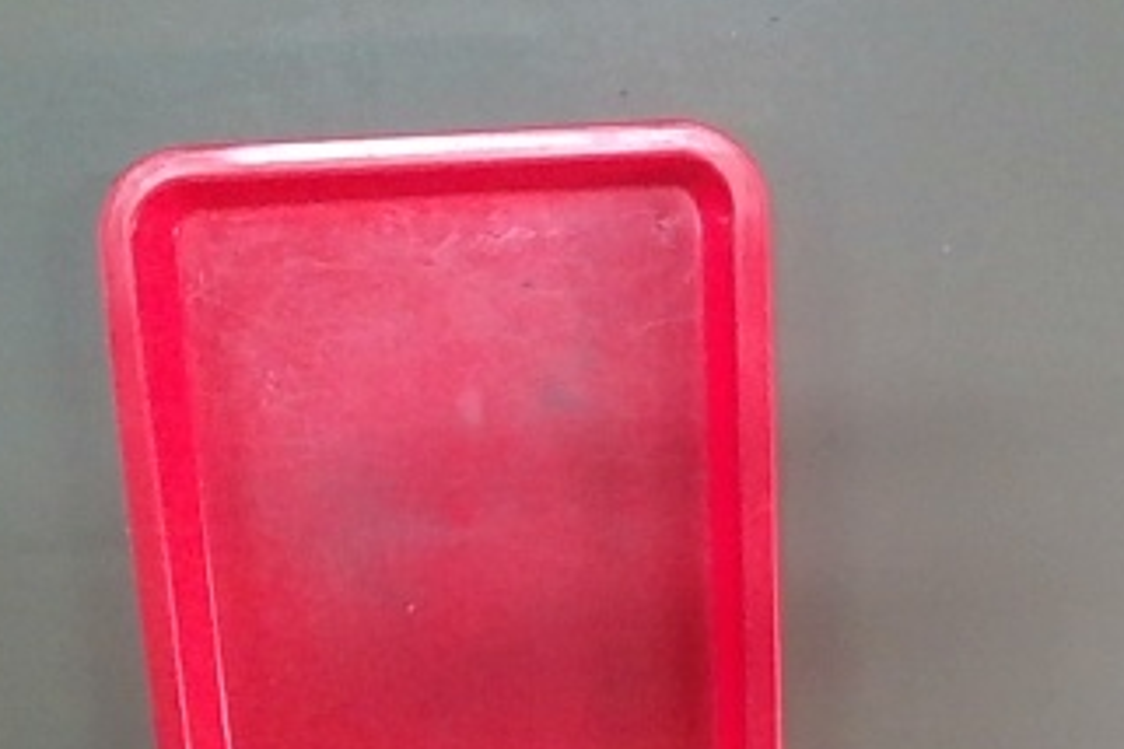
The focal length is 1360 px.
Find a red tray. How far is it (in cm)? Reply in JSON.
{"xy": [442, 383], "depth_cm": 57.2}
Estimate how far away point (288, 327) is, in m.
0.565
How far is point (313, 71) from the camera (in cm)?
54.8
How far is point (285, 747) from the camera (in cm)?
60.1
